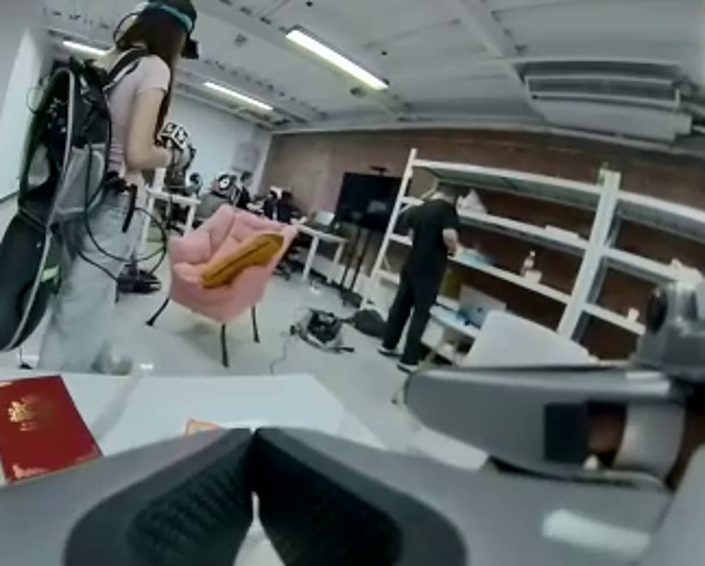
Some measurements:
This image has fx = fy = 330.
Query: how far is it the pink chair at x=234, y=263 to the dark bag at x=62, y=138
(Unit: cm) Digits only.
Result: 110
Query: What's the depth of the point at x=295, y=7 in this frame? (Unit: cm) Digits only.
Result: 253
Query: From where the camera sits, does the book at x=38, y=425 lie nearer than the dark bag at x=62, y=138?
Result: Yes
Query: Camera distance of the pink chair at x=234, y=263? (Unit: cm) Digits only.
Result: 164
Query: Would you say the point at x=485, y=114 is behind the point at x=73, y=230, depth-wise, from the camera's view?
Result: Yes
